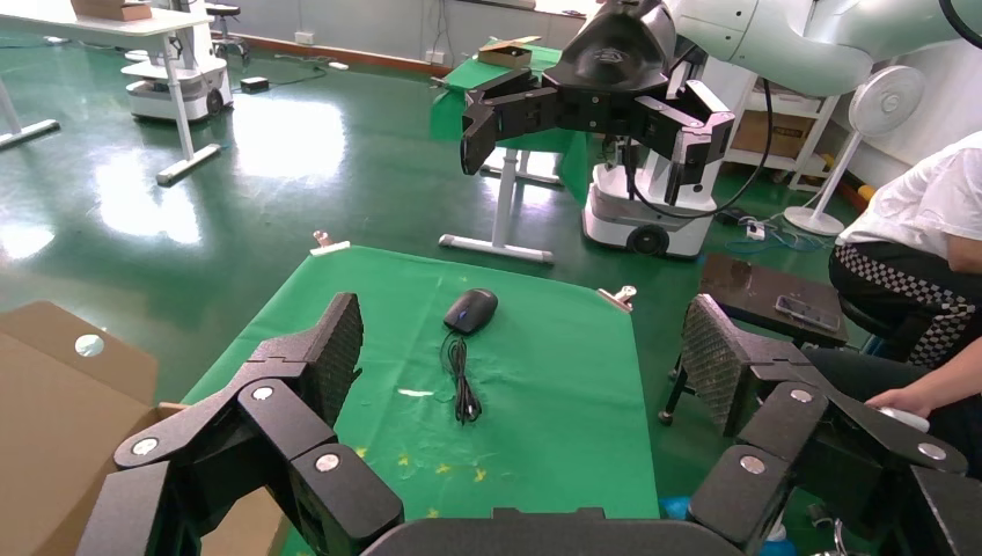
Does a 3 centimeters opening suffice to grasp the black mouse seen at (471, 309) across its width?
no

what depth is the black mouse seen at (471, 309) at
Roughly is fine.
approx. 76 centimeters

